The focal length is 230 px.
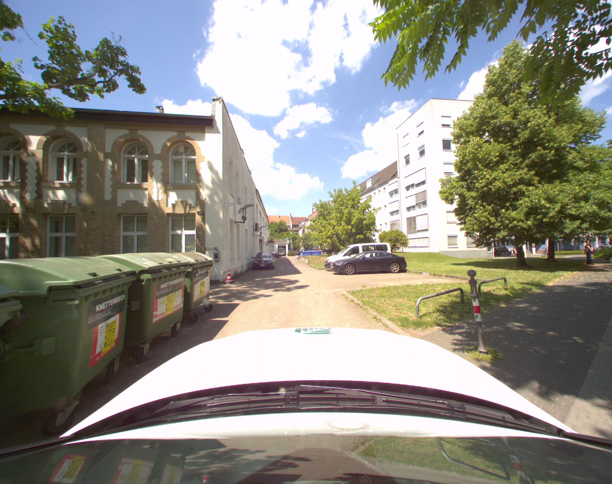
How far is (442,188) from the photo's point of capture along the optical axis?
1647 centimetres

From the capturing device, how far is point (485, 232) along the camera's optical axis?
13.8 metres

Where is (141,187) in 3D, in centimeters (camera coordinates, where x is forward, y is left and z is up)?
(1054, 777, 241)

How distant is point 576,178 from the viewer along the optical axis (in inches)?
466

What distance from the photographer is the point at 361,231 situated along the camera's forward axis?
24152 millimetres

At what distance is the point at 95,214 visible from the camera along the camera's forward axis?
1016 cm

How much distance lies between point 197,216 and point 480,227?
51.7 feet

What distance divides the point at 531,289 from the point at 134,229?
16.1 meters

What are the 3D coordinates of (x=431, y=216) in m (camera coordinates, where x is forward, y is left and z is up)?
(29.64, -15.68, 3.07)

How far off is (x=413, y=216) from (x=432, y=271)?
2206 centimetres

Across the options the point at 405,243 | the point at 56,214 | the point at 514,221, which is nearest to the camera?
the point at 56,214

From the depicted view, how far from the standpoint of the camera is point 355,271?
13.4 m

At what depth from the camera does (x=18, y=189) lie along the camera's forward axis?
32.6 ft

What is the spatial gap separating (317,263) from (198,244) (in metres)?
14.7

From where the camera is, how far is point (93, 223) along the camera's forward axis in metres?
10.2

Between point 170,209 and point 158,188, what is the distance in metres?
1.15

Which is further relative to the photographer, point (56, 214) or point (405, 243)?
point (405, 243)

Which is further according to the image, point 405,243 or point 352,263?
point 405,243

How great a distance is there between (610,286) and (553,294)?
287 centimetres

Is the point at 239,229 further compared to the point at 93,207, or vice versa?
the point at 239,229

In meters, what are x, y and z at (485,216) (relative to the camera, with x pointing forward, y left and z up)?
(13.01, -9.97, 1.36)

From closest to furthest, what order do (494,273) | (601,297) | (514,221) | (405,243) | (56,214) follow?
(601,297) < (56,214) < (494,273) < (514,221) < (405,243)

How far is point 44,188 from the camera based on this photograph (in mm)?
10017
